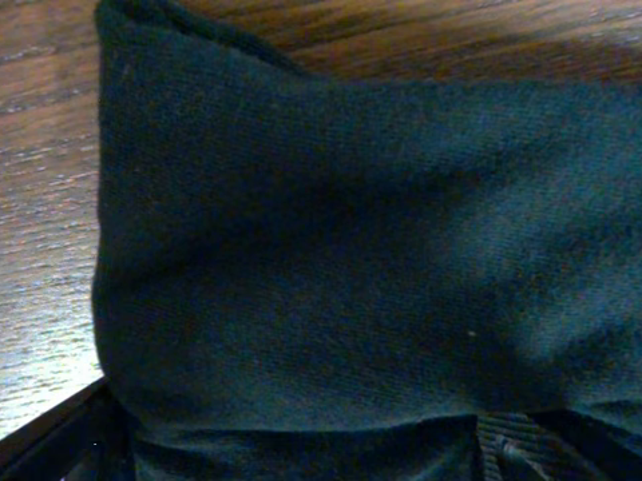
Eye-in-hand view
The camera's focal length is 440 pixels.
1. Range to pixel (543, 250)? Measure in mm. Reply in plain English.
Maybe 75 millimeters.
2. How far away does pixel (593, 169) sit from the point where this was shot? Measure in mm. Reply in plain English.
73 millimeters or so.
3. Along the viewing direction, how far away is pixel (567, 360)? Measure in mm. Reply in plain English.
About 79 millimeters.
4. How far is pixel (64, 222) from where the picture was taken? Measure in mm. Reply in plain English.
Close to 81 millimeters.
5. Pixel (565, 154) is how far from the camera? Measure in mm. Reply in plain English.
Maybe 72 millimeters.
6. Distance of pixel (178, 205) from the lens? Measure in mm. Reply in plain English.
It's about 73 millimeters away.
7. distance from pixel (543, 250) to pixel (565, 154)? Measure in mm. Reply in plain English.
About 16 millimeters apart.
